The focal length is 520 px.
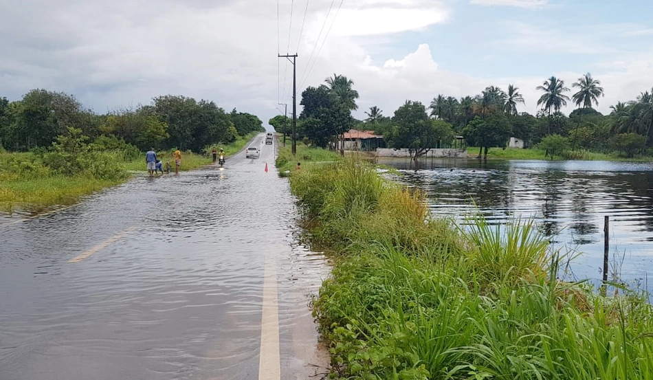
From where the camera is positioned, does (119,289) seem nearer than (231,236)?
Yes

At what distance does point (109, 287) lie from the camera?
258 inches

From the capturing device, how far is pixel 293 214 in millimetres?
14102

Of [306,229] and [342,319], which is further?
[306,229]

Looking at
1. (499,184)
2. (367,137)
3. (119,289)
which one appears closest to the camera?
(119,289)

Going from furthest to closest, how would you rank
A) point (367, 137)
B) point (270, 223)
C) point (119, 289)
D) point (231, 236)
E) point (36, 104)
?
1. point (367, 137)
2. point (36, 104)
3. point (270, 223)
4. point (231, 236)
5. point (119, 289)

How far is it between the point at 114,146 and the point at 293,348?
4154 cm

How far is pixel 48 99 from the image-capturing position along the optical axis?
45719 millimetres

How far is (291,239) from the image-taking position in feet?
33.8

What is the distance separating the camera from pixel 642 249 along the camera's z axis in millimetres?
12500

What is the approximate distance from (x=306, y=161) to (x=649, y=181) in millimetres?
24763

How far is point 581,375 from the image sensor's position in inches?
118

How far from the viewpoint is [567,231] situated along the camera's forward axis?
49.2 ft

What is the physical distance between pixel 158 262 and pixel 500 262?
504cm

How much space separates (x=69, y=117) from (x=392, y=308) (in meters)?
47.8

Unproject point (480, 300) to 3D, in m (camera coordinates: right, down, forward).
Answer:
(1.39, 0.99, 4.70)

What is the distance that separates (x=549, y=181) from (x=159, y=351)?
1430 inches

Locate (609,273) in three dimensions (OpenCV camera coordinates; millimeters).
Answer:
(5108, 1502, 9461)

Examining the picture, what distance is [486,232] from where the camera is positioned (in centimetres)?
647

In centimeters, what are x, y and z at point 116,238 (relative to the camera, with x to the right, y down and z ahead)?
(-407, 93, 1016)

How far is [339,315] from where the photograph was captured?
4.91 m

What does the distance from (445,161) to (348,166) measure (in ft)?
227
